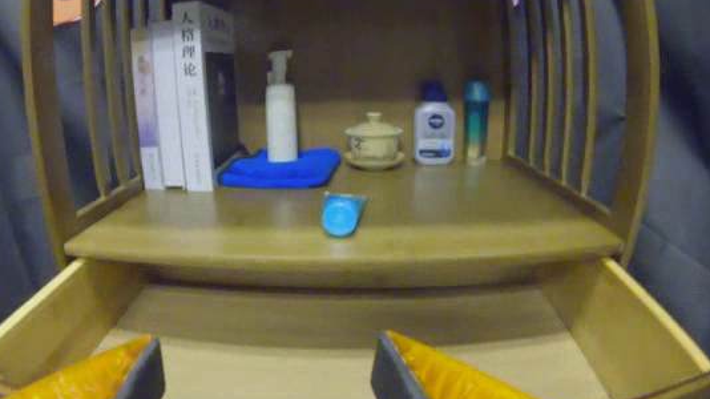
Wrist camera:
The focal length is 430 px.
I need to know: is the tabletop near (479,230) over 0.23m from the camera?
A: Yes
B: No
A
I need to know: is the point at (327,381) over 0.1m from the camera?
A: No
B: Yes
B
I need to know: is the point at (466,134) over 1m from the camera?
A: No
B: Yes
A
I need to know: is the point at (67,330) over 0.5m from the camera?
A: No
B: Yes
A
